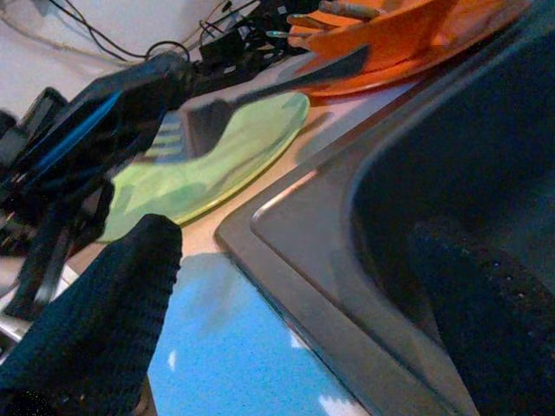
**point (410, 146) or point (159, 64) nearer to camera**
point (159, 64)

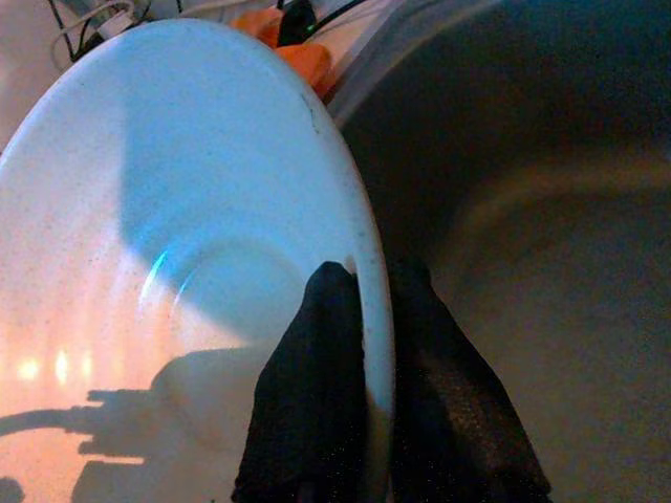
**point (100, 232) or point (407, 63) nearer to camera**
point (100, 232)

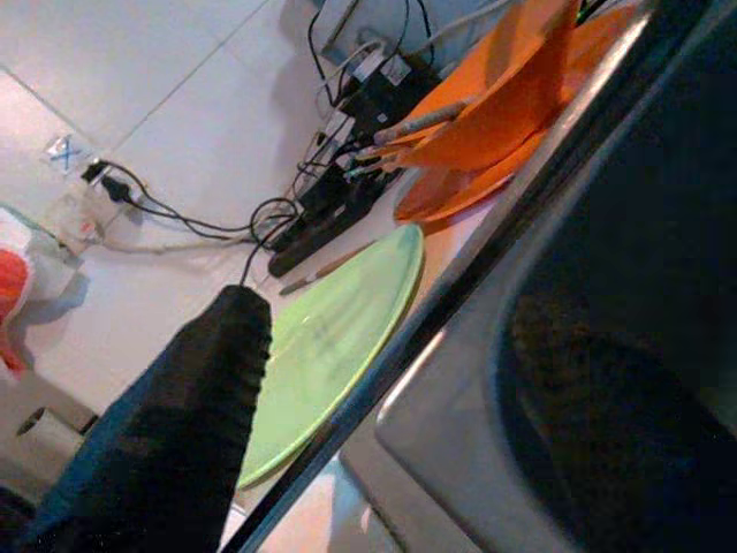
**point (480, 311) or the green plate at (335, 334) nearer to camera**
point (480, 311)

